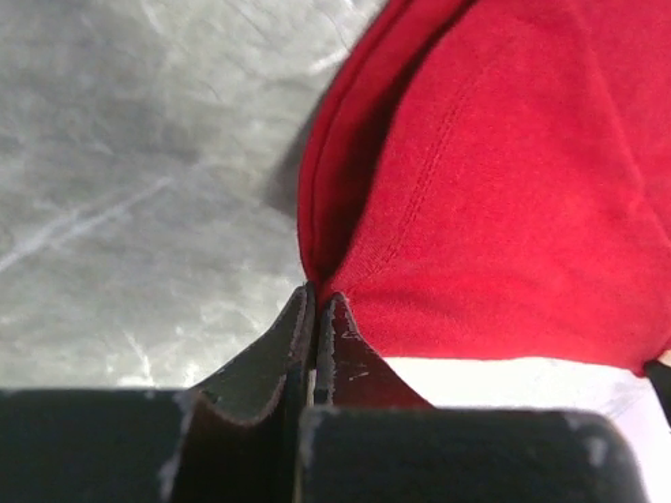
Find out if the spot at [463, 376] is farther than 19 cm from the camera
yes
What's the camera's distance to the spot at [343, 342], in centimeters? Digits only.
10.3
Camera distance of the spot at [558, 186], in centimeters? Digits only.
25.4
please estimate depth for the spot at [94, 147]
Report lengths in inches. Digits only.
5.2
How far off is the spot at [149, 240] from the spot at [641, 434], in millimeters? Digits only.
916
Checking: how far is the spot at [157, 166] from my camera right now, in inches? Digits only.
5.7
